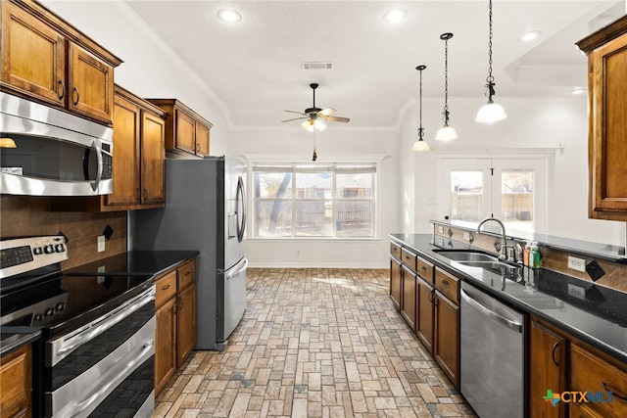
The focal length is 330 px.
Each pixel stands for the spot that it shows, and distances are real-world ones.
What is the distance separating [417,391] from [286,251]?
473 centimetres

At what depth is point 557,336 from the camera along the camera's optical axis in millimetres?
1394

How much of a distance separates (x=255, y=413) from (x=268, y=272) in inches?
171

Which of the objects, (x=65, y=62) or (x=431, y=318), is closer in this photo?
(x=65, y=62)

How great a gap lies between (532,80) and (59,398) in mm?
6154

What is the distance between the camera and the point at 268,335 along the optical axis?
348 centimetres

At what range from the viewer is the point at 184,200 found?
10.2 ft

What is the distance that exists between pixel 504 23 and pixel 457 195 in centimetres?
304

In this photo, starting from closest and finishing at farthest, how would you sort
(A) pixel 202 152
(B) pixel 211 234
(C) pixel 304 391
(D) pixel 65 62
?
(D) pixel 65 62 < (C) pixel 304 391 < (B) pixel 211 234 < (A) pixel 202 152

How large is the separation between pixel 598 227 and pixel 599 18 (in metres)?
3.61

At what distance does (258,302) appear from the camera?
15.0 ft

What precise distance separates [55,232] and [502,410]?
2.86 metres

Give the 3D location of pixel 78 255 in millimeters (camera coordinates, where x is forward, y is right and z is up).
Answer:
(2393, -1692, -332)

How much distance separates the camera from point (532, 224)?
568 cm

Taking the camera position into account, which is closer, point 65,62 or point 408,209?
point 65,62

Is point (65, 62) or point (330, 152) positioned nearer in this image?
point (65, 62)

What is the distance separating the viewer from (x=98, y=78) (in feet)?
6.59

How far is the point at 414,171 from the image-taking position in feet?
18.6

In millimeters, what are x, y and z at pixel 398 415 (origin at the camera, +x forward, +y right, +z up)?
(2162, 552, -1347)

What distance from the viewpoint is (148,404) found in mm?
2037

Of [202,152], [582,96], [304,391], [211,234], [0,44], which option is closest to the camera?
[0,44]

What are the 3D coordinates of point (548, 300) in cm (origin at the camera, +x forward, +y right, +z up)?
(160, 113, -44)

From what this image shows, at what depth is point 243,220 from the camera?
3664 mm
